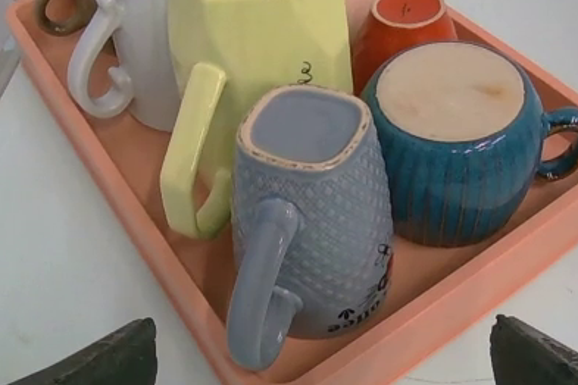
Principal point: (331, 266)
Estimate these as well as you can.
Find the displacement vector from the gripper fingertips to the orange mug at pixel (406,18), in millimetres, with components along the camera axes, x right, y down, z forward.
(43, -140, 140)
